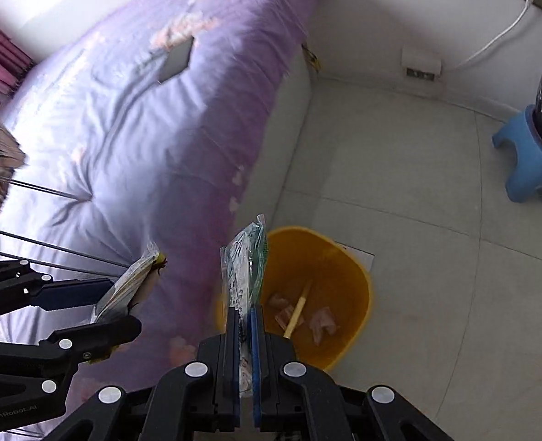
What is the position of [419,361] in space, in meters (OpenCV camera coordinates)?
(0.407, 0.365, 0.610)

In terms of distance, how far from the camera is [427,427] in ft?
0.160

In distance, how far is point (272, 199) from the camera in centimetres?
83.1

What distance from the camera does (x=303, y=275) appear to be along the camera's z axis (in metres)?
0.596

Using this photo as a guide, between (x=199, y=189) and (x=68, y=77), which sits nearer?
(x=199, y=189)

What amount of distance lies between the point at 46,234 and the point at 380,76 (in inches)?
45.39

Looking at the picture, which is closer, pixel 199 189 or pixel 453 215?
pixel 199 189

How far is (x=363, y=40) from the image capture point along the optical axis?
787 millimetres

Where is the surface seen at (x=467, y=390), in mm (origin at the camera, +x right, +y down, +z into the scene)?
(565, 452, 535)

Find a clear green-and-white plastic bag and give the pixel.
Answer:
(249, 258)

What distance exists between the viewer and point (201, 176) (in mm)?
416

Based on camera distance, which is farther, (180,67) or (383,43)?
(383,43)

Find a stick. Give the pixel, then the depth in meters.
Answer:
[298,308], 0.572 meters

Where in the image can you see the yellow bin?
[350, 272]

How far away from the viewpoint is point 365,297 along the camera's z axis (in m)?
0.390

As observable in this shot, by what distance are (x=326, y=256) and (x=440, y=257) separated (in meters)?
0.443

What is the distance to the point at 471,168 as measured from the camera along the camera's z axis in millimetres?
760

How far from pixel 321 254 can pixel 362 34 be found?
774 millimetres

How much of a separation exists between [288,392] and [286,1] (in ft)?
2.473

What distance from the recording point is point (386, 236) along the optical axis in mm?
759
